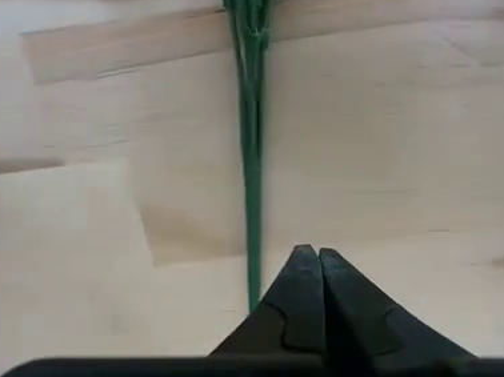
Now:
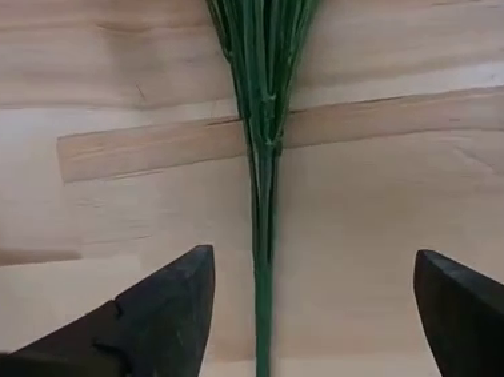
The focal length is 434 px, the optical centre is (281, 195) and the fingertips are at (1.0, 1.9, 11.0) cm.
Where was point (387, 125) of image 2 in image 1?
[376, 15]
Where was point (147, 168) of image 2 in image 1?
[125, 66]
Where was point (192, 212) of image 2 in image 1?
[176, 113]
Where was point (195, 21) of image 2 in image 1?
out of view
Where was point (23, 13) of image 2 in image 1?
out of view
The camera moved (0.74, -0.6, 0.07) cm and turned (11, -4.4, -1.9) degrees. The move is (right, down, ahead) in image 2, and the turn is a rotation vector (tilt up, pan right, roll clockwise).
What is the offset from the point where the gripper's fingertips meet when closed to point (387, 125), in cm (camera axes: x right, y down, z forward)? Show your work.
Match in image 1: (376, 15)
Lens distortion: small
With the camera's turn undone = (376, 15) rotated by (-11, 4.4, 1.9) degrees = (410, 108)
Shift in x = 410 - 387 = 23 px
Pixels from centre = 410 - 281 = 129 px
Depth = (focal length * move right - pixels from centre * move ahead) / shift = (434 * 0.74 - 129 * 0.07) / 23 = (321.16 - 9.03) / 23 = 312.13 / 23 = 13.6 cm
Right of the camera = (x - centre x) * depth / focal length = (387 - 281) * 13.6 / 434 = 3.3 cm
Down from the camera = (y - centre y) * depth / focal length = (125 - 195) * 13.6 / 434 = -2.2 cm
From the fingertips = (right, down, depth) - fingertips = (3.3, -2.2, 13.6) - (1.0, 1.9, 11.0) = (2.3, -4.1, 2.6) cm
Between the fingers? no
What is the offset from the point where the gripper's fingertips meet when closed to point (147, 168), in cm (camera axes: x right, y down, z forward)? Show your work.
Match in image 1: (125, 66)
Lens distortion: small
With the camera's turn undone = (125, 66) rotated by (-11, 4.4, 1.9) degrees = (170, 151)
Shift in x = 170 - 147 = 23 px
Pixels from centre = 170 - 281 = -111 px
Depth = (focal length * move right - pixels from centre * move ahead) / shift = (434 * 0.74 - (-111) * 0.07) / 23 = (321.16 - (-7.77)) / 23 = 328.93 / 23 = 14.3 cm
Right of the camera = (x - centre x) * depth / focal length = (147 - 281) * 14.3 / 434 = -4.4 cm
Down from the camera = (y - centre y) * depth / focal length = (168 - 195) * 14.3 / 434 = -0.9 cm
From the fingertips = (right, down, depth) - fingertips = (-4.4, -0.9, 14.3) - (1.0, 1.9, 11.0) = (-5.4, -2.8, 3.3) cm
Between the fingers? no
